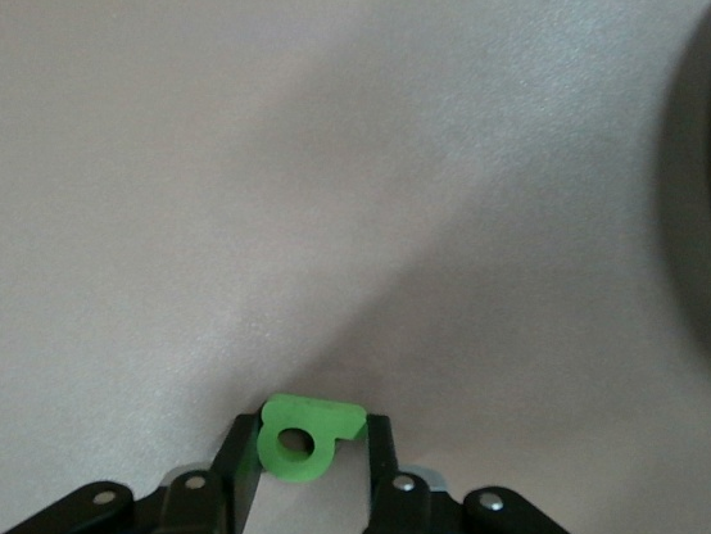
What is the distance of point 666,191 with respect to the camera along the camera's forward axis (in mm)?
158

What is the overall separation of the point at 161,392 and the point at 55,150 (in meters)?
0.086

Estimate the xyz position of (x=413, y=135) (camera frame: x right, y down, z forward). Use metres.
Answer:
(0.018, -0.042, 0.159)

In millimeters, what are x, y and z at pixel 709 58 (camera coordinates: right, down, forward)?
(111, -65, 158)

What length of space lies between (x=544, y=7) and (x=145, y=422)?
185 millimetres

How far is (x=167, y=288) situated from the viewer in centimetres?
15.9

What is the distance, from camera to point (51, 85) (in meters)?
0.159

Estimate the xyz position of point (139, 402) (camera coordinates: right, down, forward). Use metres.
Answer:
(-0.071, 0.044, 0.160)

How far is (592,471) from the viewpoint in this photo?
159mm

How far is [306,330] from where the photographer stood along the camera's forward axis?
15.9 centimetres

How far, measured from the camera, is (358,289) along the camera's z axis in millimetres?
159

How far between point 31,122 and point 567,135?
0.173m

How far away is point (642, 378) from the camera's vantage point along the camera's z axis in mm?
159

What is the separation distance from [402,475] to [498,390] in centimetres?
5.3

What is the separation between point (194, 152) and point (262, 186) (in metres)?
0.025

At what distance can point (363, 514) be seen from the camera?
0.160m

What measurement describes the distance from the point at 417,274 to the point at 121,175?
0.101 m

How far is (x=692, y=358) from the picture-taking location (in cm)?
15.9
